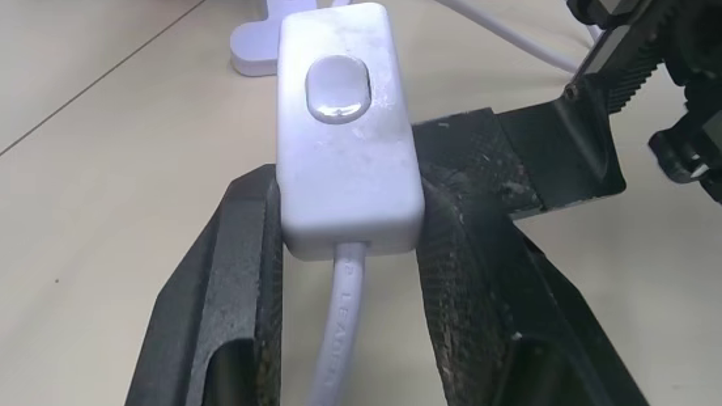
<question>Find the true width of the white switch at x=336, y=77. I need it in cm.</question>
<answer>about 1.1cm</answer>
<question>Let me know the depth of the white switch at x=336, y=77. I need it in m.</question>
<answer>about 0.095m</answer>
